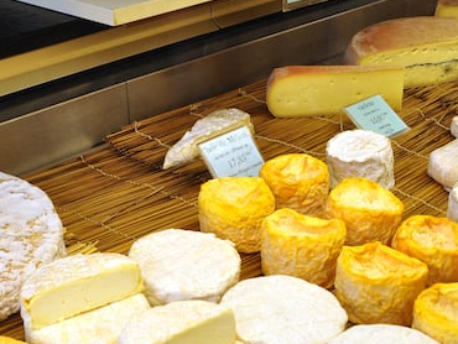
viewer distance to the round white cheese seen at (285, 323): 103 centimeters
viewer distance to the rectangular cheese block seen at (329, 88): 150 centimeters
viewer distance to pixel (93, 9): 125 centimeters
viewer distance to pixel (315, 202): 124 centimeters
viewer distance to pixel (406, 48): 159 centimeters
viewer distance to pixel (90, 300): 104 centimeters
